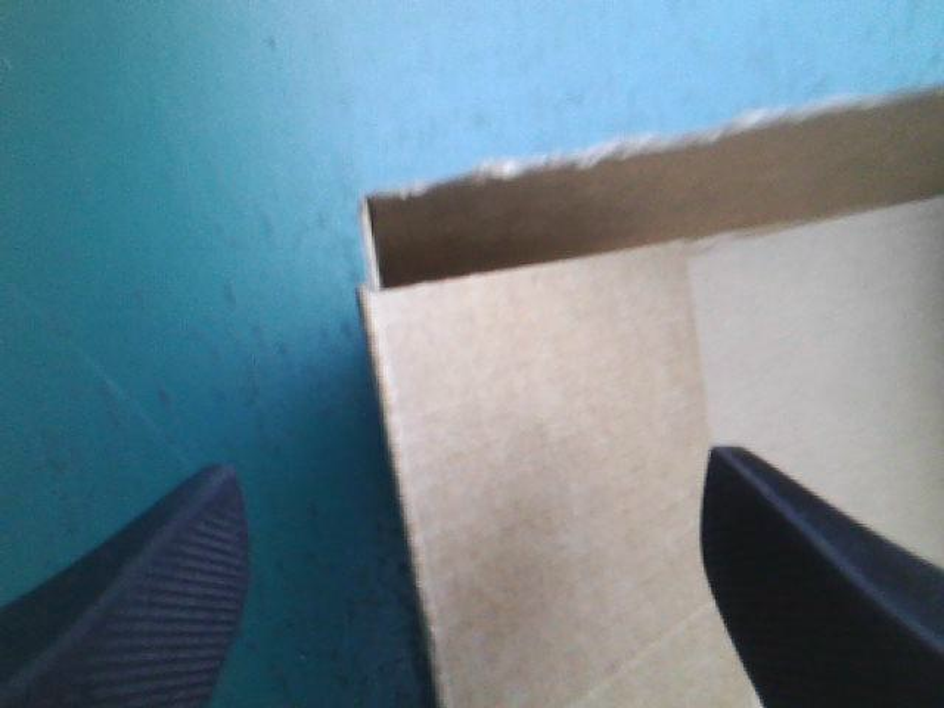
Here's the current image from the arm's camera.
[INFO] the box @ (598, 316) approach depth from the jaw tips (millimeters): 62
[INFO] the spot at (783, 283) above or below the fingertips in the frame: above
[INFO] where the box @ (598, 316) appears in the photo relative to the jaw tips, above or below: above
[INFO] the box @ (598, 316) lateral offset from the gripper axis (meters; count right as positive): +0.030
